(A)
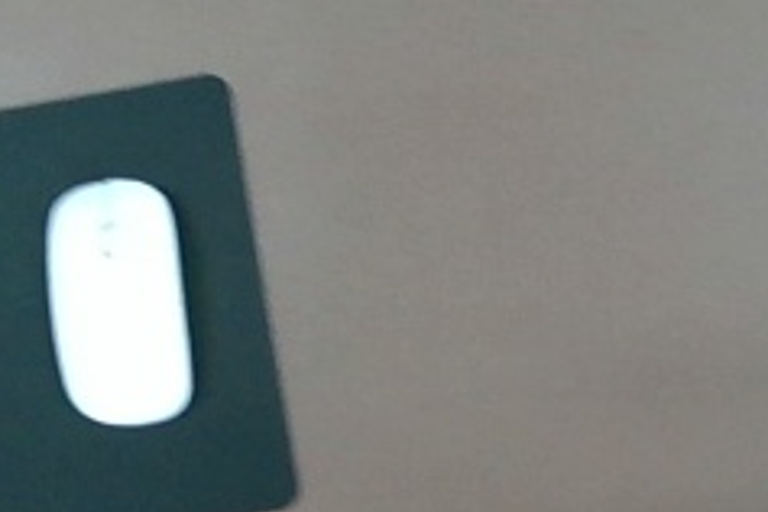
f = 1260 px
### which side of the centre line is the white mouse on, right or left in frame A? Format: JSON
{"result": "left"}

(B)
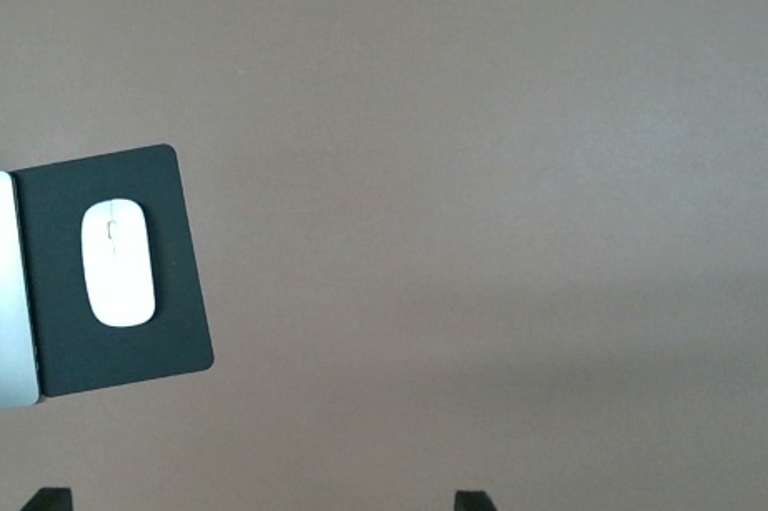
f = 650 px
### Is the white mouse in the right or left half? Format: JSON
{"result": "left"}

